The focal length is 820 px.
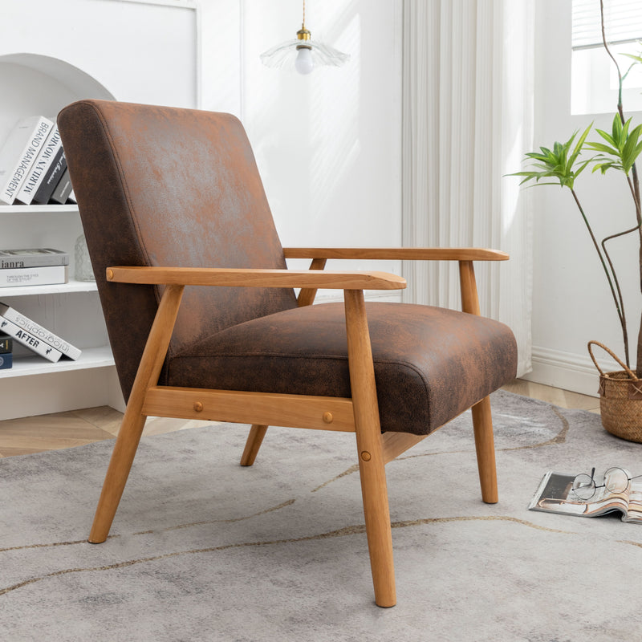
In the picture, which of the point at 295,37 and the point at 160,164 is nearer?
the point at 160,164

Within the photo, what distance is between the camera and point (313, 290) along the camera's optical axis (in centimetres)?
214

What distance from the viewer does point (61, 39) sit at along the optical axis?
2.53m

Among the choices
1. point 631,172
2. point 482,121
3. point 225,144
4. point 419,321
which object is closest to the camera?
point 419,321

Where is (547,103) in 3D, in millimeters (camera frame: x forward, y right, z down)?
(3104, 855, -819)

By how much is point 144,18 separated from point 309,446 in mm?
1476

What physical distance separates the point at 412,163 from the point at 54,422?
1761 millimetres

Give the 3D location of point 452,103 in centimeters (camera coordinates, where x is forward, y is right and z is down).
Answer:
(323, 51, -85)

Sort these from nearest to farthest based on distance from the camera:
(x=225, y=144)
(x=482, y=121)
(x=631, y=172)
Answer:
(x=225, y=144) → (x=631, y=172) → (x=482, y=121)

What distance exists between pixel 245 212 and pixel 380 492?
82 cm

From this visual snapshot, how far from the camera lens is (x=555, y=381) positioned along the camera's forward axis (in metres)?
3.16

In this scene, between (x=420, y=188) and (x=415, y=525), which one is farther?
(x=420, y=188)

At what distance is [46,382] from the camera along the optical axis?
279 cm

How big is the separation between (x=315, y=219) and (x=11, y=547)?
1.90 m

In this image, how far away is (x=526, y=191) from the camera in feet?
10.0

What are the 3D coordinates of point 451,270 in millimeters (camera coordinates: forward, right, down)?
(3314, 525, -205)

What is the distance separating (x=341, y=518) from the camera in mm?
1819

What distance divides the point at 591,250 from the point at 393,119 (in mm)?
995

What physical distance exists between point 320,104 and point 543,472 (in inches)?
68.2

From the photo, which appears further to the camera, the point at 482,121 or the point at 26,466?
the point at 482,121

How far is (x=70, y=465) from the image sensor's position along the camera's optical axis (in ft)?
7.20

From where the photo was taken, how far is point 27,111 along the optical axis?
8.93ft

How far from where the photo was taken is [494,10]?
3.01 meters
